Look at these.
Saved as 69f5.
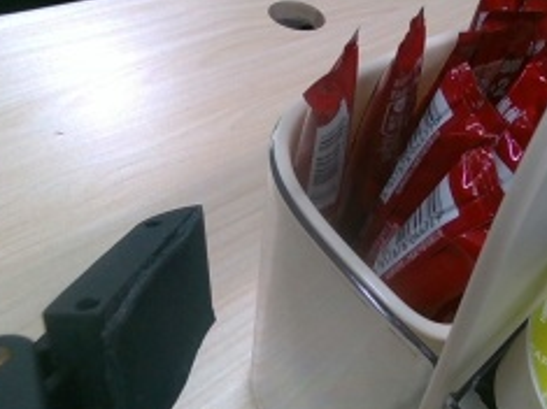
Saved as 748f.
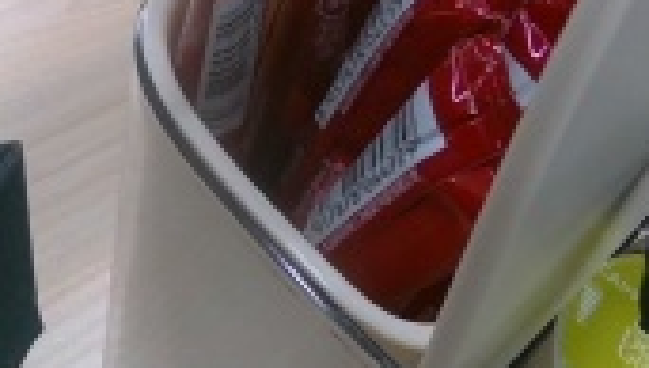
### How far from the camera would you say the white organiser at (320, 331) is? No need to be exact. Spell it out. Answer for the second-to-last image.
One hundred twenty-six millimetres.

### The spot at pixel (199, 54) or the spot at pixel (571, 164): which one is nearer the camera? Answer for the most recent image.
The spot at pixel (571, 164).

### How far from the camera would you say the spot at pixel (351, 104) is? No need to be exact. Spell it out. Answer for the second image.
One hundred thirty-seven millimetres.

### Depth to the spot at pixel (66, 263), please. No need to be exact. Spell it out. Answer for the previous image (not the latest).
Two hundred fifty-five millimetres.

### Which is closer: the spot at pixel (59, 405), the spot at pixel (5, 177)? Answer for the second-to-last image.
The spot at pixel (59, 405).

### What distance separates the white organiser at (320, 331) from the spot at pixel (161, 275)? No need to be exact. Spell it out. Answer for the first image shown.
Fifty-nine millimetres.

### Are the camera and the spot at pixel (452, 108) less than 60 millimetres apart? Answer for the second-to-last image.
No.

